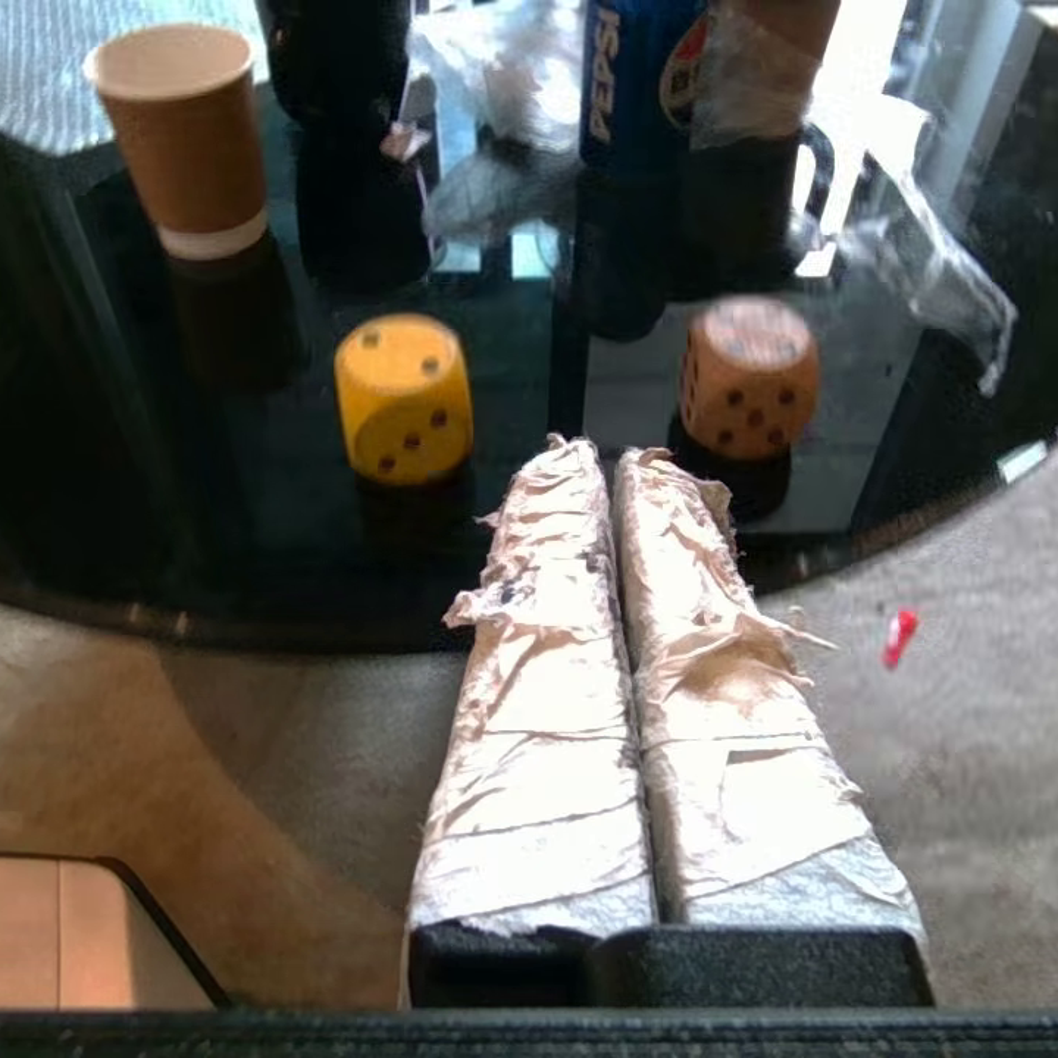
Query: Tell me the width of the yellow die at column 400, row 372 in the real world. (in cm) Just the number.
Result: 5.1
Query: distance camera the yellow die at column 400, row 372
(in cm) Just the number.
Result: 36.9
